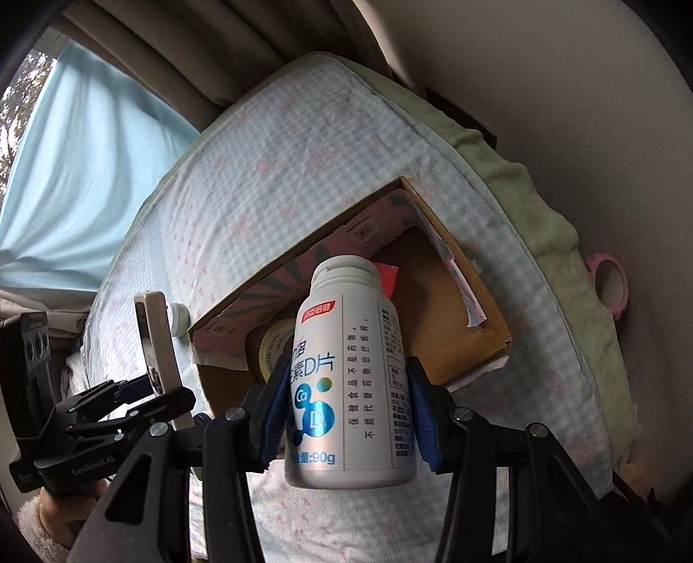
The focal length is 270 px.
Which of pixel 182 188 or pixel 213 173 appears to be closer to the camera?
pixel 213 173

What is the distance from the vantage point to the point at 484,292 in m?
0.18

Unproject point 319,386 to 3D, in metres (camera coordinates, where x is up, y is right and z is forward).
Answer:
(-0.031, -0.009, 0.087)

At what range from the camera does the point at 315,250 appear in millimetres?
261

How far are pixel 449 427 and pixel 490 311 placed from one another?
0.14 meters

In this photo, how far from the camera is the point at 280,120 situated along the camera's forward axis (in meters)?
0.43

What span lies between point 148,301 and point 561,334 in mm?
377

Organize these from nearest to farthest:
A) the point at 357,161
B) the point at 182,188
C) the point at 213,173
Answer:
the point at 357,161 < the point at 213,173 < the point at 182,188

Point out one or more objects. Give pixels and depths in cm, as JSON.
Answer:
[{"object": "white pill bottle", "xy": [346, 346], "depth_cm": 9.6}]

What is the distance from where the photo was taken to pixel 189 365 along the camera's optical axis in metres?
0.44

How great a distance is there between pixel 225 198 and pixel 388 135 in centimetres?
32.2

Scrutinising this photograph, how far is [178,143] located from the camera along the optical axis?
718mm

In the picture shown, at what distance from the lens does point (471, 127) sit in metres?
0.49

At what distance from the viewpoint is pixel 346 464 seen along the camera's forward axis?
0.07 m

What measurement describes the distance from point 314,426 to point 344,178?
0.35 meters

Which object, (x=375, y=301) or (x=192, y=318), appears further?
(x=192, y=318)

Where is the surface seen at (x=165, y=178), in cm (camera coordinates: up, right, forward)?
(34.1, -52.4, 57.8)

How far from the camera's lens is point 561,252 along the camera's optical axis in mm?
242
